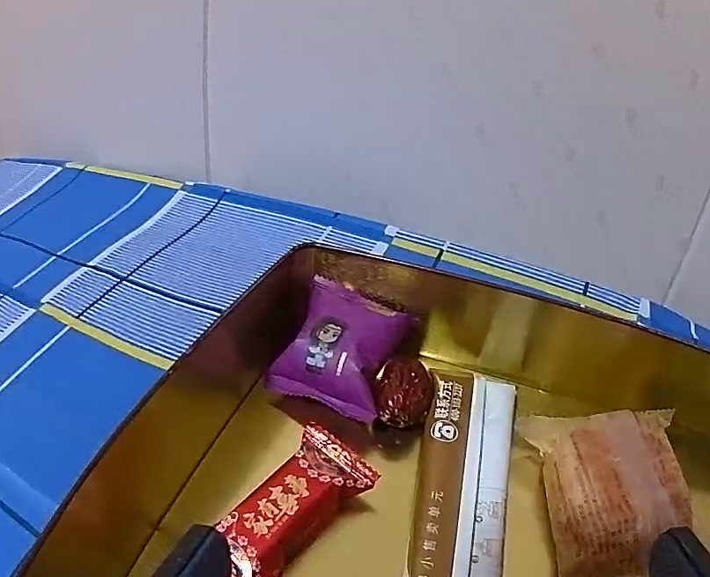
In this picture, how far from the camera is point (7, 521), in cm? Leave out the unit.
18

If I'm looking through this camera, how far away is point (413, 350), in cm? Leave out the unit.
27

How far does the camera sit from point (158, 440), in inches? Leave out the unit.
7

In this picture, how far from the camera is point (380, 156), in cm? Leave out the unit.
39

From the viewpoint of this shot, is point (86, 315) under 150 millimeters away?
No.

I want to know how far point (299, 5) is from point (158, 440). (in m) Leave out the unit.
0.31

